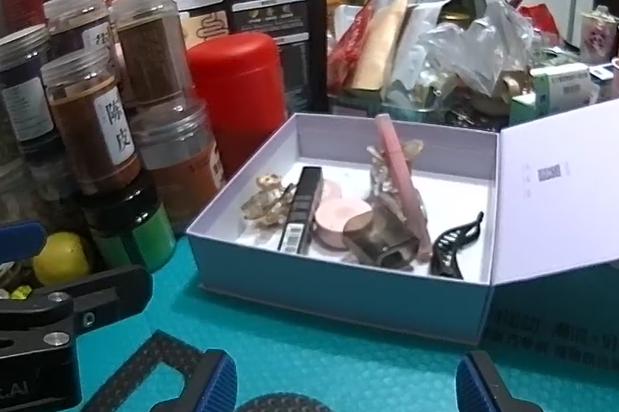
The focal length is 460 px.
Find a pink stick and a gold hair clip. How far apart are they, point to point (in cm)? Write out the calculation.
Pink stick: pixel (401, 170), depth ≈ 38.5 cm
Gold hair clip: pixel (265, 192), depth ≈ 41.2 cm
Difference in the image plane ≈ 12.2 cm
Depth difference = 41.2 - 38.5 = 2.7 cm
Straight-line distance = √(difference in the image plane² + depth difference²) = √(12.2² + 2.7²) = 12.5 cm
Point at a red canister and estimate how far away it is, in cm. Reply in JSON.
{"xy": [238, 95], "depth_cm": 41.8}
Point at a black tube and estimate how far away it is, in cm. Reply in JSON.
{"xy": [301, 207], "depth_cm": 37.9}
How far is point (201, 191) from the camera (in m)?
0.41
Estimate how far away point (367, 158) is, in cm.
49.4
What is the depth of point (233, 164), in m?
0.46
